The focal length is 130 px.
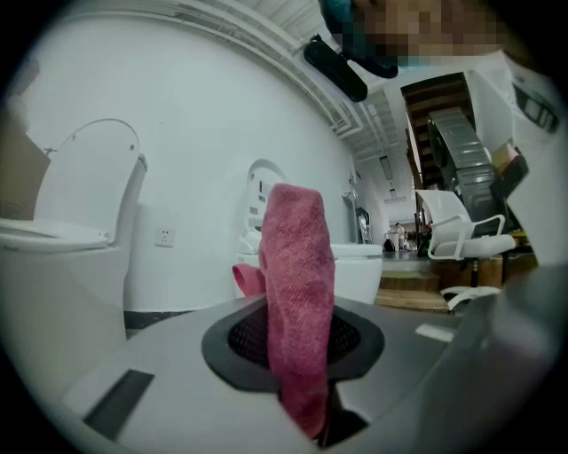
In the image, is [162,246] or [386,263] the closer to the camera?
[162,246]

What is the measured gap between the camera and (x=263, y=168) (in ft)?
2.764

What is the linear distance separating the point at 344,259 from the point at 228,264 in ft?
1.975

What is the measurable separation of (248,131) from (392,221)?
590.2 centimetres

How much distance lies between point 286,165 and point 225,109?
641mm

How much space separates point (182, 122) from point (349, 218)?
6.950 feet

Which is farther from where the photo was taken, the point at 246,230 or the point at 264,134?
the point at 264,134

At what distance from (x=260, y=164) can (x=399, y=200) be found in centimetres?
597.8

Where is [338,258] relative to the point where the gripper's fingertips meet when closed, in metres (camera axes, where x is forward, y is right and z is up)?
(0.209, 0.126, -0.028)

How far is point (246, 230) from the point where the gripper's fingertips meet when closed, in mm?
520

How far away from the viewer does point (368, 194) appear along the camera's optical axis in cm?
308.2

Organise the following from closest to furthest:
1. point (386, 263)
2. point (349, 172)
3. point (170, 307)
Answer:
point (170, 307)
point (386, 263)
point (349, 172)

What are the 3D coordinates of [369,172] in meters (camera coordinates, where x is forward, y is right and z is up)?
(3.403, 2.475, 1.577)

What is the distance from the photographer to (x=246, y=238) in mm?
559

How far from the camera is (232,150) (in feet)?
2.495

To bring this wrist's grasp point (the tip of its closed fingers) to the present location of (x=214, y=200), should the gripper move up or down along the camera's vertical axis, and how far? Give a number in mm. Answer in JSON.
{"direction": "up", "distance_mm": 189}

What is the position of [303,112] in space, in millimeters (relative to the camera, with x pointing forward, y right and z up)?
(1444, 248, 1503)

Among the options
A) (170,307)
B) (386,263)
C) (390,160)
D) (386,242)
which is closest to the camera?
(170,307)

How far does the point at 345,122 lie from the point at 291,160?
66.90 inches

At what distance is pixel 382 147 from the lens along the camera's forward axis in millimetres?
2318

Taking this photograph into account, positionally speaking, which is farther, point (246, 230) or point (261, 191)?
point (261, 191)

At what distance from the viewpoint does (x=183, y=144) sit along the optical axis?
21.80 inches

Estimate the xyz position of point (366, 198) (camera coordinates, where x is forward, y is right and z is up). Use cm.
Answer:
(291.3, 197.4, 67.6)

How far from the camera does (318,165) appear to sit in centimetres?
145.8

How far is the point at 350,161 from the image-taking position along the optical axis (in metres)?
2.381

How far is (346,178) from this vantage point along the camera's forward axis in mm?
2071

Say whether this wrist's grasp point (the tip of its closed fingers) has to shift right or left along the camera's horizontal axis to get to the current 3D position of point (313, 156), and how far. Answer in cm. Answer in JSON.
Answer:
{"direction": "right", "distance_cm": 32.1}
